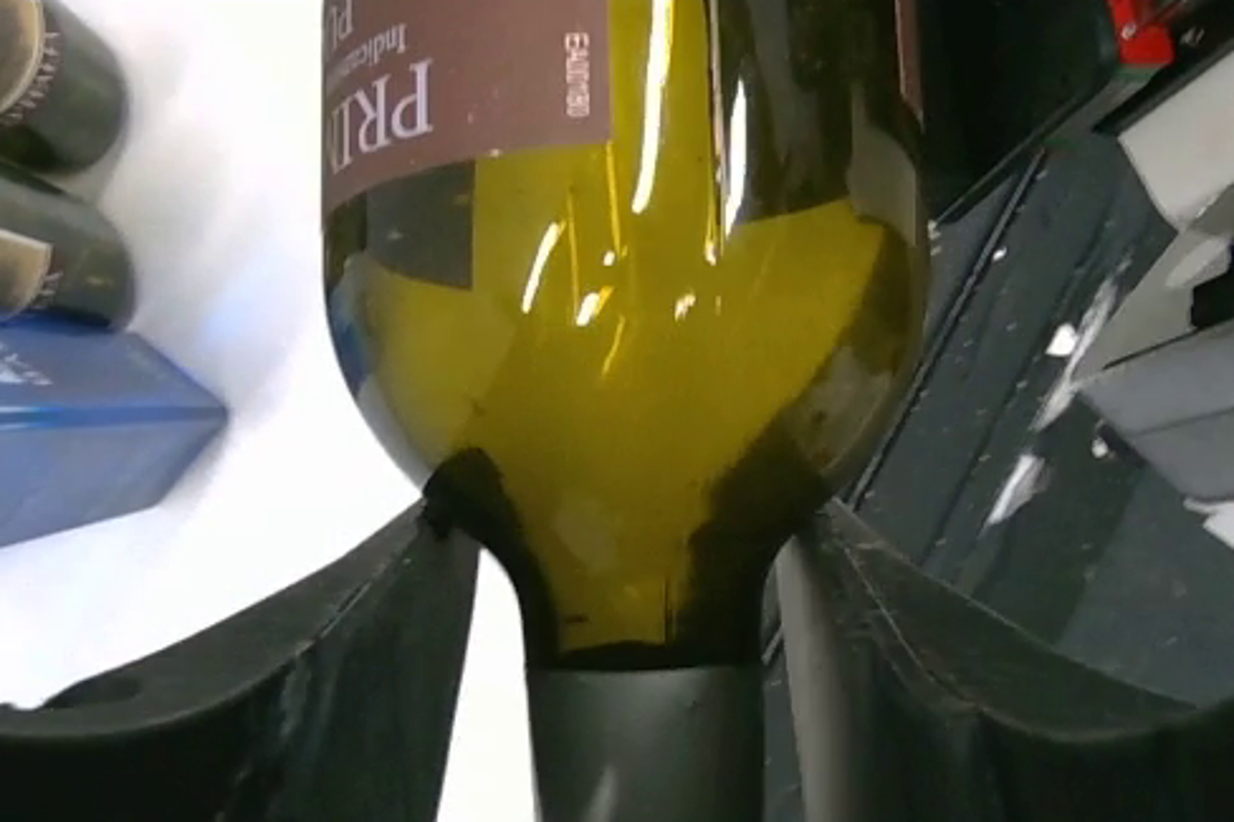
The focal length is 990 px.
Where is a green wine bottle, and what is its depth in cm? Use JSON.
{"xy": [628, 254], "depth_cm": 10.1}
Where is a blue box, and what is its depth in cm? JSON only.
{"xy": [16, 431], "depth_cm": 26.6}
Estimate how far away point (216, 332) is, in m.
0.45
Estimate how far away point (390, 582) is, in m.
0.10
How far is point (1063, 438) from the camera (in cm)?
49.9
